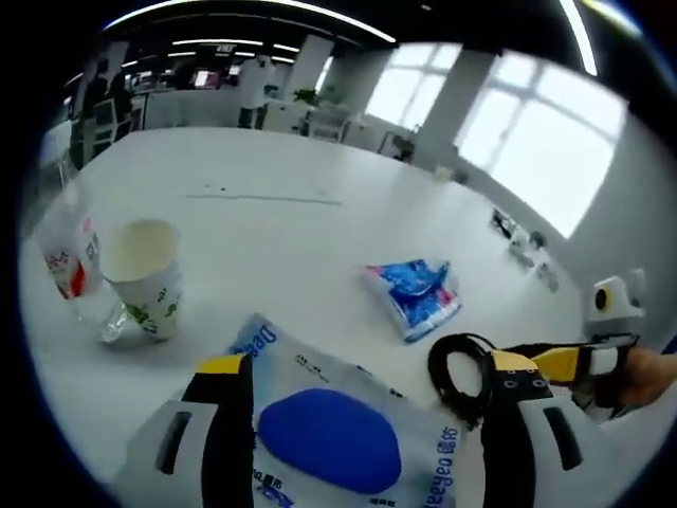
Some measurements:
### Between the spot at pixel 285,309 and the spot at pixel 447,145, which is at greater depth? Return JSON.
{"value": "spot at pixel 447,145"}

### Give me the range from the camera to the spot at pixel 499,239. Use mm. Return JSON.
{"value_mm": 732}

### depth from camera for the spot at pixel 340,401
Use mm. Return JSON.
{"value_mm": 148}

### Which is the closer of the two, the spot at pixel 286,160 or the spot at pixel 432,156? Return JSON.
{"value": "spot at pixel 286,160"}

### What's the z-distance of the spot at pixel 326,323 from the camera, in mm? Return JSON.
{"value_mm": 216}

